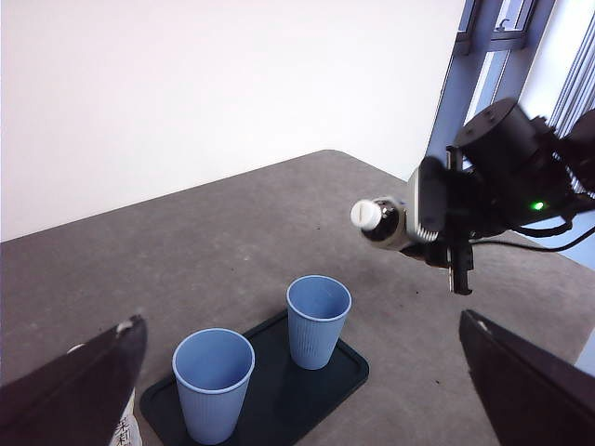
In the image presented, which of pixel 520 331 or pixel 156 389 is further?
pixel 520 331

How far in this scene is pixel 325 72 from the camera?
3.617 feet

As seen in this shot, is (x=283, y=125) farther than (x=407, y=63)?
No

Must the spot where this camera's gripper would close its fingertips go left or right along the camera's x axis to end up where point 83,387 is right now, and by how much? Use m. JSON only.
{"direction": "left", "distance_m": 0.049}

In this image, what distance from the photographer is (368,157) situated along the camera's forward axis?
1.462m

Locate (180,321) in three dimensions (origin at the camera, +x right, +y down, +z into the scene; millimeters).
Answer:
(-184, 145, 630)

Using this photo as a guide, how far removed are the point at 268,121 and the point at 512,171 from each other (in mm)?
756

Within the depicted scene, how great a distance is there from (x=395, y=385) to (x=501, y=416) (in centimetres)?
51.4

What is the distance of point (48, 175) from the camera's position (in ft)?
2.406

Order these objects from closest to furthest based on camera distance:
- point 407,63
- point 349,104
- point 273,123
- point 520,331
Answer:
point 520,331 < point 273,123 < point 349,104 < point 407,63

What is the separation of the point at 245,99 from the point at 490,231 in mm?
694

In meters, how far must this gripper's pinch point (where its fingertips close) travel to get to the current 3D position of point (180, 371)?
0.364

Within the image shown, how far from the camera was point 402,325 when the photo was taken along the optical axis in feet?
2.213

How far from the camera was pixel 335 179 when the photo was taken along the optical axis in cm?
109.9

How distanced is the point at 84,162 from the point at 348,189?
1.936 ft

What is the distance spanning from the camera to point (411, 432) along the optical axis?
20.47 inches

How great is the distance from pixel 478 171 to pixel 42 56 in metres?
0.647

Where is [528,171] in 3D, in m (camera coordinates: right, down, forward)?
(0.191, -0.045, 0.361)

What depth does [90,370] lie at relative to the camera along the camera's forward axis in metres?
0.095

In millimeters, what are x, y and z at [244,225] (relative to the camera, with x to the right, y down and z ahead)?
(-124, 4, 866)

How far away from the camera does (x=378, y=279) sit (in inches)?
30.26

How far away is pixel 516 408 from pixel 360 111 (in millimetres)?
1268

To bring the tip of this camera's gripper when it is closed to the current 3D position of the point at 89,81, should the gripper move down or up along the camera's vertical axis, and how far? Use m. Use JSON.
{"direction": "up", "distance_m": 0.267}

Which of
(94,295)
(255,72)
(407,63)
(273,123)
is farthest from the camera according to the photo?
(407,63)

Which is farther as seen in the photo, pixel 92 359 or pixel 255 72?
pixel 255 72

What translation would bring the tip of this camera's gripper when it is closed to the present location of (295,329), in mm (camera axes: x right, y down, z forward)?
(-13, 107, 420)

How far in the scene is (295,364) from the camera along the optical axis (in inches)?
22.86
